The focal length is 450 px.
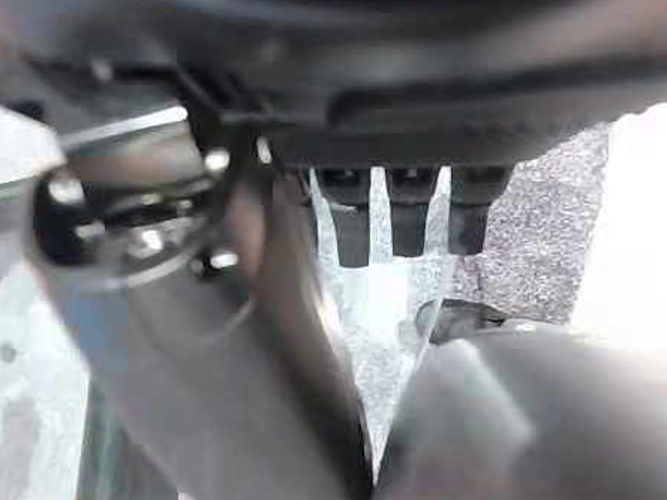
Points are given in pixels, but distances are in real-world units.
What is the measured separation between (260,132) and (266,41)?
0.013 metres

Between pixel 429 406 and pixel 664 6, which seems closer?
pixel 664 6

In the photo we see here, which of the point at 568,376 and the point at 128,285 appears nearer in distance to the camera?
the point at 128,285

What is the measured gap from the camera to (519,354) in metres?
0.092

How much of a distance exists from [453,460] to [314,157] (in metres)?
0.057

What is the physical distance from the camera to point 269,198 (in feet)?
0.206

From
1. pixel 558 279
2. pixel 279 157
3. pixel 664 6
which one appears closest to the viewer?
pixel 664 6

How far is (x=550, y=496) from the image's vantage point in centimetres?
5.7

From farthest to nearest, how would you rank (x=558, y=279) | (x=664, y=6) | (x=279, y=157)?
1. (x=558, y=279)
2. (x=279, y=157)
3. (x=664, y=6)

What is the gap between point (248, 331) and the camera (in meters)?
0.060

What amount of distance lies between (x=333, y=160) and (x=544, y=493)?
0.200ft

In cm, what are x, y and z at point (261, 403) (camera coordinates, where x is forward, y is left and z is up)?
(6.6, 1.1, -2.3)

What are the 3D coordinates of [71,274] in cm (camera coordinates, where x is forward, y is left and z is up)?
(5.4, 3.0, -0.3)

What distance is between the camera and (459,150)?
7.3 cm

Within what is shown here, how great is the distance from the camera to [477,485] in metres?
0.066

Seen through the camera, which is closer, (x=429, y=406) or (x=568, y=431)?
(x=568, y=431)

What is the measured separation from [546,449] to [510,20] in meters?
0.058

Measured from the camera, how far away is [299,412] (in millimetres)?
70

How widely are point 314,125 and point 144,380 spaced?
41 millimetres

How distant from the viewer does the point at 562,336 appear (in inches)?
4.04

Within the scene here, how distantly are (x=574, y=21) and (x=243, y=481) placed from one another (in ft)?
0.259

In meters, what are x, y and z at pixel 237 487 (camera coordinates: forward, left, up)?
(0.073, 0.016, -0.039)

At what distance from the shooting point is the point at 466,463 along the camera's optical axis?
7.1 centimetres
